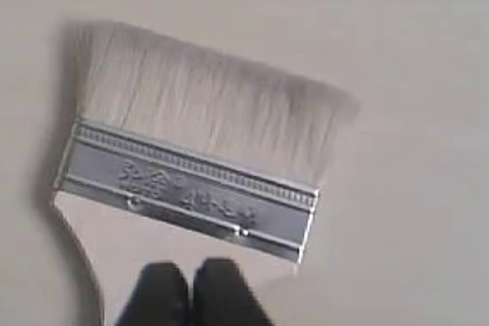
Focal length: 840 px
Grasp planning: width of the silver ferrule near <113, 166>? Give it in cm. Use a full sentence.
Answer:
To grasp the silver ferrule near <113, 166>, the gripper must open about 2.7 cm.
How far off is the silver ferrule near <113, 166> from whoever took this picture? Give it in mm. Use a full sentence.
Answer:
The silver ferrule near <113, 166> lies at roughly 310 mm from the camera.
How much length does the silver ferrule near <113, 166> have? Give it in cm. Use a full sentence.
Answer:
In real life, the silver ferrule near <113, 166> is about 9.4 cm long.
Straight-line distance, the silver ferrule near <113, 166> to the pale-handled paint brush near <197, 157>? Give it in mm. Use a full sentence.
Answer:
The silver ferrule near <113, 166> and the pale-handled paint brush near <197, 157> sit about 31 mm from each other.
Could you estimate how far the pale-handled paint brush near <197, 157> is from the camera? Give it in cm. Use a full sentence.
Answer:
The pale-handled paint brush near <197, 157> sits 31.0 cm from the camera.
